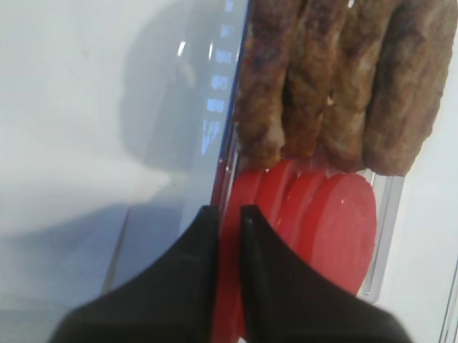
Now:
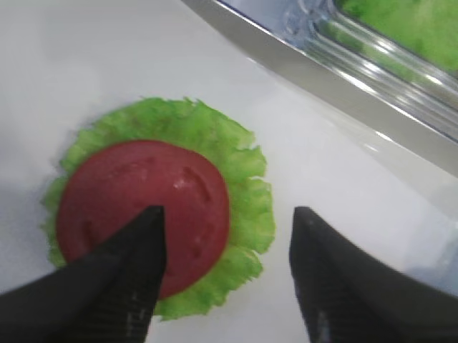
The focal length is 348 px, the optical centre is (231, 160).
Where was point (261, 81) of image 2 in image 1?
out of view
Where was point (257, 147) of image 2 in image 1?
out of view
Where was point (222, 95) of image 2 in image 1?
out of view
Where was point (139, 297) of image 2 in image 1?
on the gripper
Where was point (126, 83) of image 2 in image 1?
out of view
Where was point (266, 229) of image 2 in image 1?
out of view
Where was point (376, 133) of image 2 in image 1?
out of view
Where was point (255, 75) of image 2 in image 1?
out of view
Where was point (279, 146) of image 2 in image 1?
out of view
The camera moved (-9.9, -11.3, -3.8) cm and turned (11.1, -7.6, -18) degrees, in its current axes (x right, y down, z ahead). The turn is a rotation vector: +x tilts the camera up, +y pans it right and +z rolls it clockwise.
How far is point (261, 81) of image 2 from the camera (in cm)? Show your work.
Same point in image 1: out of view, so can't triangulate
Depth ≈ 21.3 cm
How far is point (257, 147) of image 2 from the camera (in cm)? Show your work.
Same point in image 1: out of view, so can't triangulate
Depth ≈ 18.9 cm
